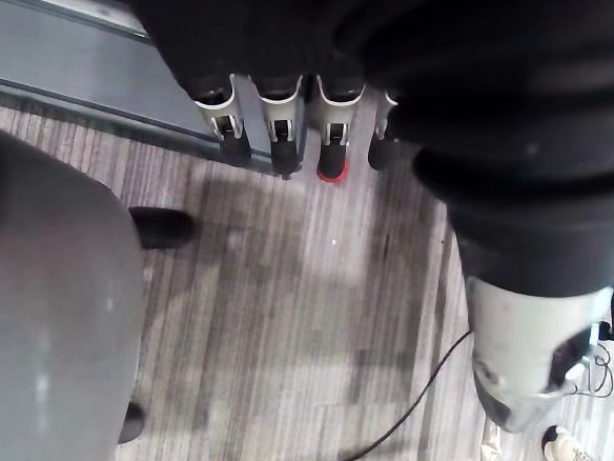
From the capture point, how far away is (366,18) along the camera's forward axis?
0.196 feet

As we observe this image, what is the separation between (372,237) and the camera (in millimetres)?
688

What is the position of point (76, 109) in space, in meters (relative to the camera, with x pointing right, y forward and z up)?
(-0.304, 0.444, 0.158)

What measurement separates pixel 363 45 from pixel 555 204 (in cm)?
4.8

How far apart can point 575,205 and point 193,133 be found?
20.36 inches

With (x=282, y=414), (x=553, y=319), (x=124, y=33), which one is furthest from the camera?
(x=282, y=414)

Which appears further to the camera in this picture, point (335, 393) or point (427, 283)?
point (427, 283)

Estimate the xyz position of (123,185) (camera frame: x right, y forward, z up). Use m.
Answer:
(-0.291, 0.526, 0.070)

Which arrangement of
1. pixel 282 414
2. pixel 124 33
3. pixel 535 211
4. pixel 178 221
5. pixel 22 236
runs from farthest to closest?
1. pixel 282 414
2. pixel 178 221
3. pixel 124 33
4. pixel 22 236
5. pixel 535 211

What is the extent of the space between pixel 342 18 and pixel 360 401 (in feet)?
2.480

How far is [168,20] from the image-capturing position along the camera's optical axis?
0.241 feet

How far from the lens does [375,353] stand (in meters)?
0.695

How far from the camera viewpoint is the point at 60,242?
0.587 feet

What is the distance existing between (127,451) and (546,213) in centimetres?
68.8

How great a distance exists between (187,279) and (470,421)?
2.582 ft

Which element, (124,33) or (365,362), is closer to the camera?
(124,33)

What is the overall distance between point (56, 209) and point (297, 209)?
1.520 ft

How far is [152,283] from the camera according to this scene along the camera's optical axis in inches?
21.56

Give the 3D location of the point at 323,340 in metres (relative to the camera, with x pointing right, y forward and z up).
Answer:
(0.035, 0.653, -0.230)

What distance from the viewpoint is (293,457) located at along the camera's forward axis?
62.9 centimetres

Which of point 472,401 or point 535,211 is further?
point 472,401

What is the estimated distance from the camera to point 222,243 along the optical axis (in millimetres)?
584

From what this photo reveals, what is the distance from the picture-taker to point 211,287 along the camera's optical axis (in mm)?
581
